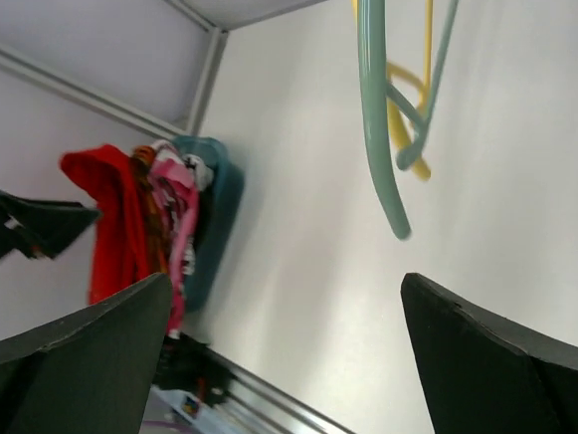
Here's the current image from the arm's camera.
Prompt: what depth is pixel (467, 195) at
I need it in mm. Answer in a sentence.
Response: Relative to the camera, pixel (467, 195) sits at a depth of 489 millimeters.

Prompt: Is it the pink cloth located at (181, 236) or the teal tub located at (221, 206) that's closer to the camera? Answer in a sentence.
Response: Comparing the pink cloth located at (181, 236) with the teal tub located at (221, 206), the nearer to the camera is the pink cloth.

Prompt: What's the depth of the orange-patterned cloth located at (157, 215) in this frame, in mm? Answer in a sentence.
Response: From the lens, the orange-patterned cloth located at (157, 215) is about 620 millimeters away.

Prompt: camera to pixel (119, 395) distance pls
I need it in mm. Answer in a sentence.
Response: Pixel (119, 395) has a depth from the camera of 104 millimeters.

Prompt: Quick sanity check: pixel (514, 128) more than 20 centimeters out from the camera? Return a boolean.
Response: True

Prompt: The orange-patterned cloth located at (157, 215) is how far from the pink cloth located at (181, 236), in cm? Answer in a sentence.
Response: Taking depth into account, the pink cloth located at (181, 236) and the orange-patterned cloth located at (157, 215) are 5.0 centimeters apart.

